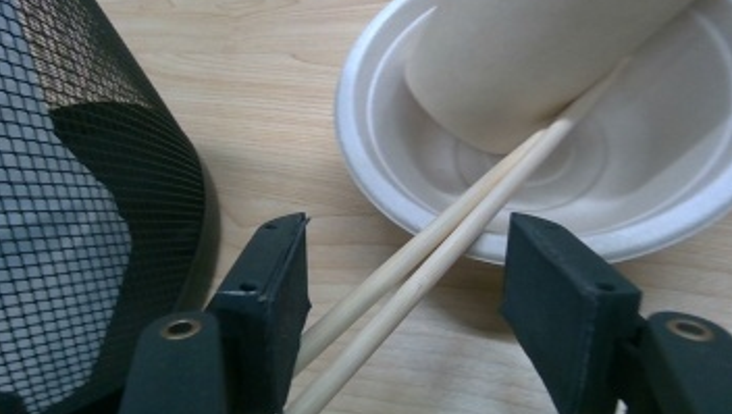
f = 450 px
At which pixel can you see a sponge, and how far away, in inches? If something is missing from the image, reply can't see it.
can't see it

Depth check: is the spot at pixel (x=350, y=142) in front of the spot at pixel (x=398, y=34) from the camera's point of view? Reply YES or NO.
YES

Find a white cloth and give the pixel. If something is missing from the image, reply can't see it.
can't see it

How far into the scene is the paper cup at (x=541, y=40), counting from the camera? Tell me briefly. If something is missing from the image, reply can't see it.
Around 5.6 in.

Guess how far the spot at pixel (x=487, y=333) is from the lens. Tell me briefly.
Maybe 6.1 in.

